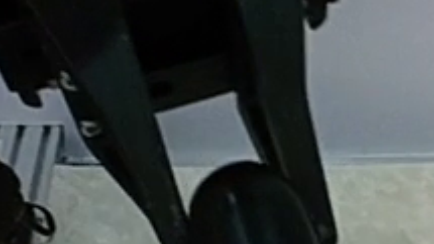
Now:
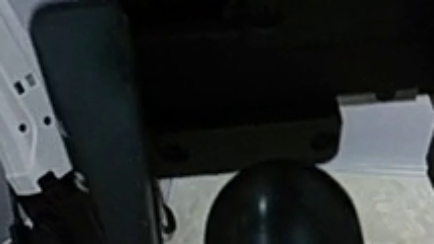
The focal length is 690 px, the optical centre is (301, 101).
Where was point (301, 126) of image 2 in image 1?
moved
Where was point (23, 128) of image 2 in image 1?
out of view
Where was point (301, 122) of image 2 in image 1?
moved
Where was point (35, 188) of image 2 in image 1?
out of view
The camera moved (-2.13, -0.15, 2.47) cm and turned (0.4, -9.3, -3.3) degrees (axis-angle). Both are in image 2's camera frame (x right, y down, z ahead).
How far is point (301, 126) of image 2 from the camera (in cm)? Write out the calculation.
Same point in image 1: it moved, so can't triangulate
Depth ≈ 17.8 cm
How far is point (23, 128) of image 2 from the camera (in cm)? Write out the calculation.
Same point in image 1: out of view, so can't triangulate
Depth ≈ 43.2 cm
